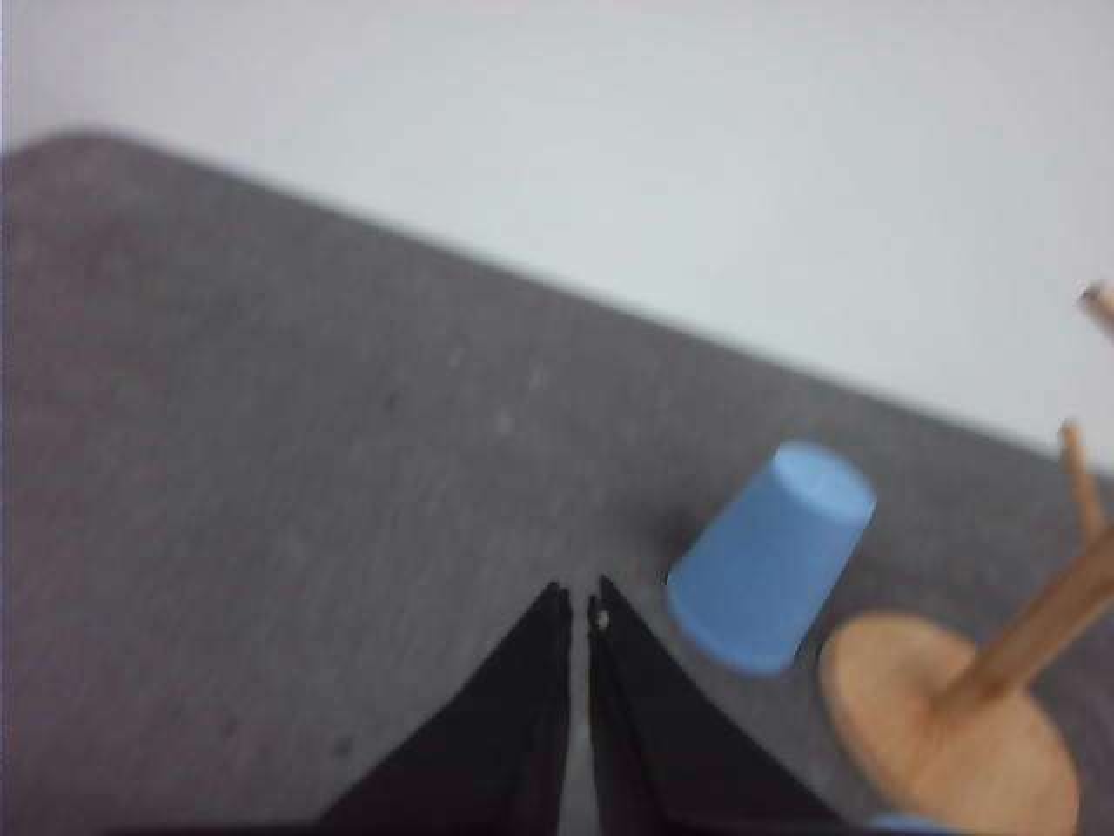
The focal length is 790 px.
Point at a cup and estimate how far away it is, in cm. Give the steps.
Pixel: (749, 591)
Endpoints: (710, 654), (824, 448)
Size in pixels = √((824 - 710)² + (654 - 448)²) = 235 px
True size ≈ 13.1 cm
Distance = focal length × true size / size in pixels = 790 × 13.1 / 235 = 44.0 cm
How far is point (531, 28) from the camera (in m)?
0.651
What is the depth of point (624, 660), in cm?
9.9
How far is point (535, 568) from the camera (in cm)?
44.8
